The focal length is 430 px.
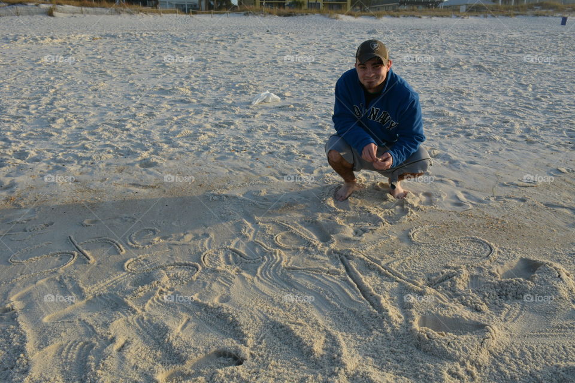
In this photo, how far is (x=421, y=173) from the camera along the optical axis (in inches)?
143

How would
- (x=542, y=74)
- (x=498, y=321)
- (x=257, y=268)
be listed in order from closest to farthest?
1. (x=498, y=321)
2. (x=257, y=268)
3. (x=542, y=74)

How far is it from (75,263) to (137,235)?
0.48 meters

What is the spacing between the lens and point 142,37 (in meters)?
12.5

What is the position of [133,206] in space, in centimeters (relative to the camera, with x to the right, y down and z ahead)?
(-130, 13, 365)

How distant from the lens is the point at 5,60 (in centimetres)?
916

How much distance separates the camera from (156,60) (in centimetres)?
941

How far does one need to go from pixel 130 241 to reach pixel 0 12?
68.7 ft

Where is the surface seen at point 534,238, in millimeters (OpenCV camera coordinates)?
(1813, 345, 3158)

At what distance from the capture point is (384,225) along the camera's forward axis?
3.38m

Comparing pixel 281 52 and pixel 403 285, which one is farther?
pixel 281 52

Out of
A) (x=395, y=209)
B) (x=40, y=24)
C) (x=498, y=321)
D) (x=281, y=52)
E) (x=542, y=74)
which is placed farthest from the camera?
(x=40, y=24)

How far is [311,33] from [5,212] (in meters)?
12.2

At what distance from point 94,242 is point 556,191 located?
391 cm

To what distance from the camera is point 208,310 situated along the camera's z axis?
2508 millimetres

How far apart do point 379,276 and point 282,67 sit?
6.83 m

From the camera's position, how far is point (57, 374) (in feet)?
6.84

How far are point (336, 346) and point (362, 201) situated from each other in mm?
1700

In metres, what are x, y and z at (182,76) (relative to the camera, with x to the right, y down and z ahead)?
(-1.95, -2.16, 8.05)

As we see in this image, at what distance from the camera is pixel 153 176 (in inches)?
164

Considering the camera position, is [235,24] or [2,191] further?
[235,24]

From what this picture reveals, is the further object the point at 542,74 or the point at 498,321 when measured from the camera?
the point at 542,74

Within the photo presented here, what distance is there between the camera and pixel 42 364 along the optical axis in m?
2.14
